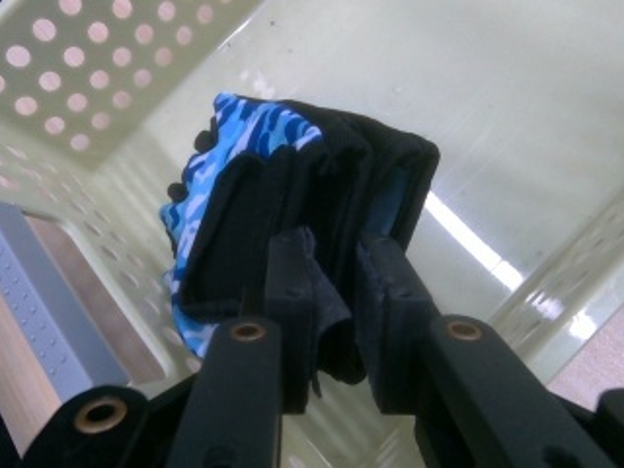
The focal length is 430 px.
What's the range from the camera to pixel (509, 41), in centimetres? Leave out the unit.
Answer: 19.0
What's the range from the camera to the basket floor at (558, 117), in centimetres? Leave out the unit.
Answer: 17.6
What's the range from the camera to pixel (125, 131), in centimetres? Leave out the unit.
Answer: 22.1
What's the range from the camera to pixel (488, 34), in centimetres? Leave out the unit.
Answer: 19.3
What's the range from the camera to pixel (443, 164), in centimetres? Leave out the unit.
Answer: 18.2
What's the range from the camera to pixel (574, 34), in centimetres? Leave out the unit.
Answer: 18.4
